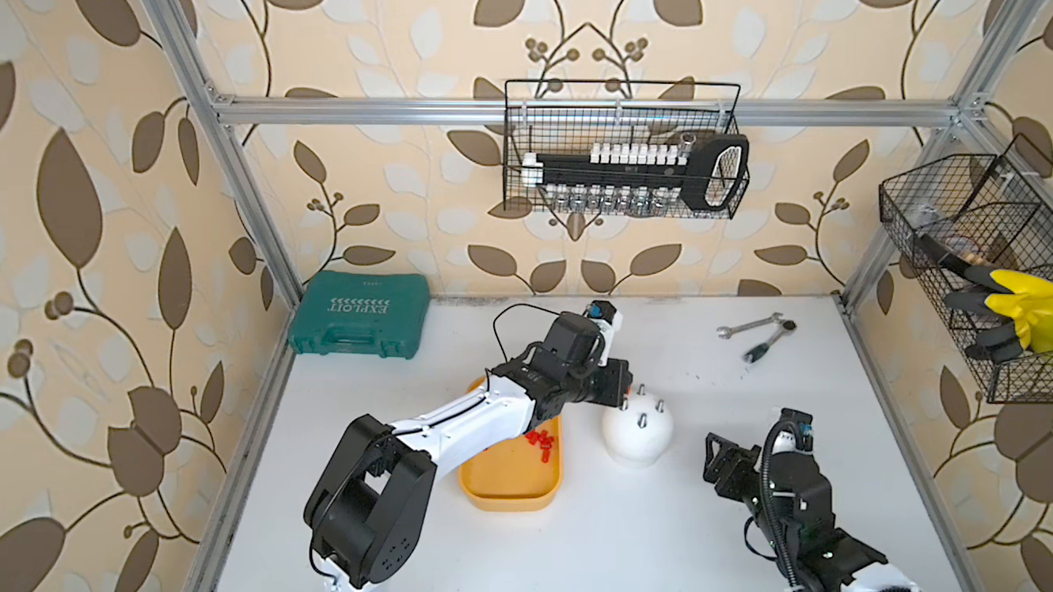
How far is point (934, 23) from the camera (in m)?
0.847
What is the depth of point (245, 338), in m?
1.078
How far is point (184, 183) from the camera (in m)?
0.909
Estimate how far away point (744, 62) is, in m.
0.892
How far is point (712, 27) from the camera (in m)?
0.855
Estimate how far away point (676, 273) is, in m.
1.224
